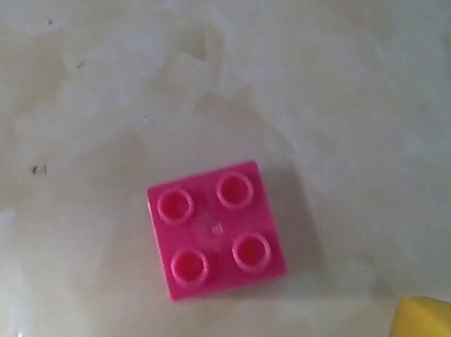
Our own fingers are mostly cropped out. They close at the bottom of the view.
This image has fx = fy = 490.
Does the pink lego lie on the left-hand or right-hand side of the gripper? Return JSON.
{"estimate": "right"}
Camera distance of the pink lego (inches)? No need to be exact. Return JSON.
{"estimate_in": 5}
